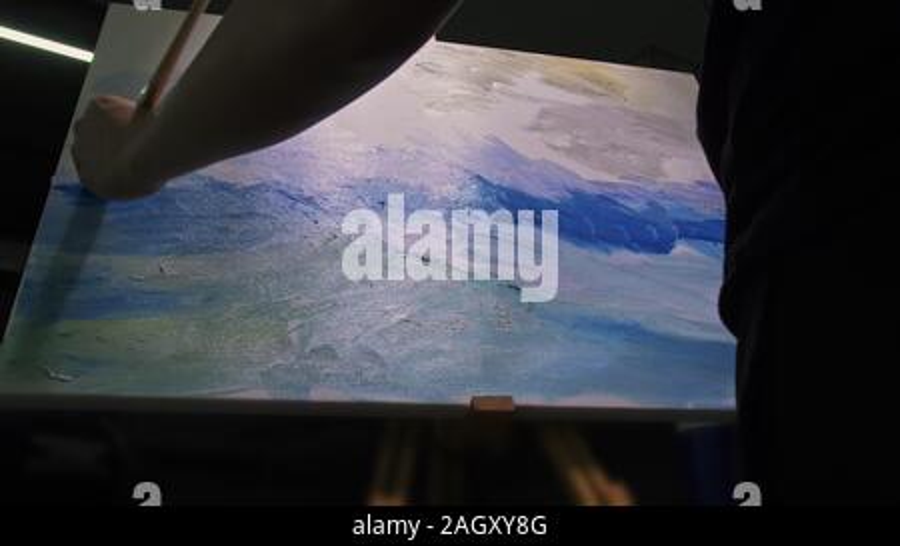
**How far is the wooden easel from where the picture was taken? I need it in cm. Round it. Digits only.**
94

